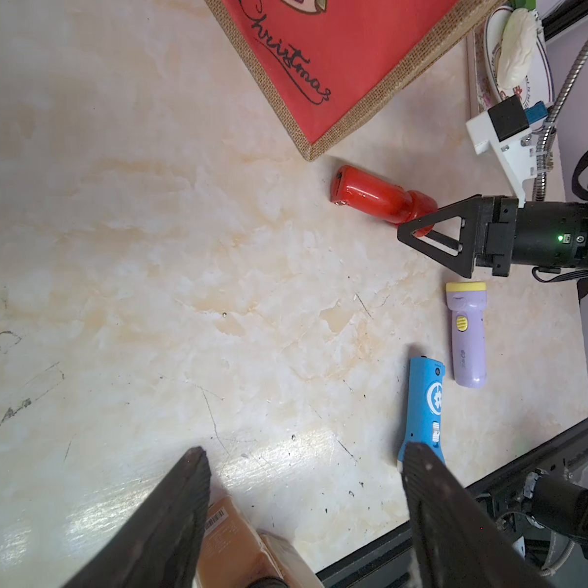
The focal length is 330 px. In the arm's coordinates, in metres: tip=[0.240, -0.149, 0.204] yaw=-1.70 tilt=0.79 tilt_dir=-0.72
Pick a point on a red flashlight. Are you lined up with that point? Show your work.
Red flashlight: at (359, 190)
Where the gripper would land if lowered vertically: (185, 385)
Gap right in the picture: about 0.152 m
Gap up in the picture: about 0.171 m
Picture right, in the arm's axes = (cos(yaw), sin(yaw)) = (cos(-1.70), sin(-1.70)) = (-0.129, -0.992)
Picture up, in the arm's axes = (-sin(yaw), cos(yaw)) = (0.992, -0.129)
Move = gap right * picture right + gap up * picture up = 0.152 * (-0.129, -0.992) + 0.171 * (0.992, -0.129) = (0.150, -0.173) m
Target = tip + move = (0.240, -0.149) + (0.150, -0.173) = (0.390, -0.322) m
Length of the move = sqrt(0.150^2 + (-0.173)^2) = 0.229 m
Lined up (within 0.02 m)? 0.229 >= 0.02, so no
